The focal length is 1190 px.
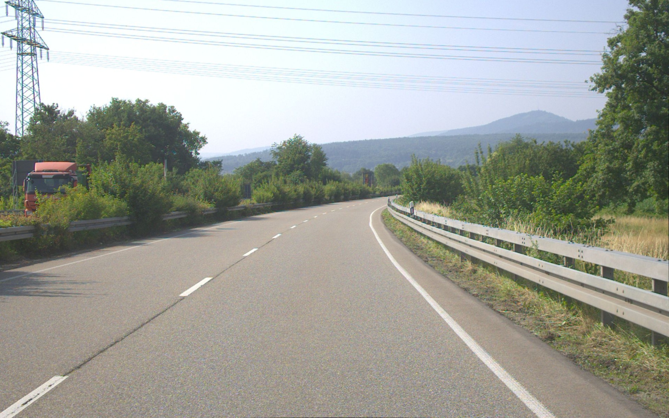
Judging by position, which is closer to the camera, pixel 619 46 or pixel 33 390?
pixel 33 390

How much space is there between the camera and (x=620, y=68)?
6542 centimetres

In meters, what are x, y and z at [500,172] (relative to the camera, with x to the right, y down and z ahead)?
(7.38, -1.39, 52.31)

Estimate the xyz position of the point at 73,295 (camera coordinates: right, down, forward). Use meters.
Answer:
(-4.03, 1.41, 18.62)

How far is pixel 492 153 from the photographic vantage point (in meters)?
51.5

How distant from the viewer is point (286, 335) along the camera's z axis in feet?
43.5

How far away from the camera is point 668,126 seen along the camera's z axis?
6394 centimetres

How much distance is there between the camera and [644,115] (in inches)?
2540

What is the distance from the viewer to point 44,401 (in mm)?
8961

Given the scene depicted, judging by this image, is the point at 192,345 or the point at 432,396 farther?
the point at 192,345

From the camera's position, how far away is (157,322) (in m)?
14.6

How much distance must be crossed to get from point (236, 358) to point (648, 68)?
193ft

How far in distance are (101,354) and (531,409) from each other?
473 centimetres

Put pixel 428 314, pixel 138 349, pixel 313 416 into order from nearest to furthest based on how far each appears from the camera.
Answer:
pixel 313 416, pixel 138 349, pixel 428 314

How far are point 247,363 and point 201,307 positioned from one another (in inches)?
218

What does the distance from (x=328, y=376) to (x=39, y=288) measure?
10877 mm

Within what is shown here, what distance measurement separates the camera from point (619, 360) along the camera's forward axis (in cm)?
1147

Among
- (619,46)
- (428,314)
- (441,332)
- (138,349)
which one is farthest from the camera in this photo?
(619,46)

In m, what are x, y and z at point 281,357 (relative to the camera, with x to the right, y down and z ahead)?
(-0.48, 1.44, 11.34)

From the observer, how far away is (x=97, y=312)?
51.5 ft

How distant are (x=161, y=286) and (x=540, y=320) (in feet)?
24.2

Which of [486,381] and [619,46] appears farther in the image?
[619,46]

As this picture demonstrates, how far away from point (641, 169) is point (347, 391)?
5665cm
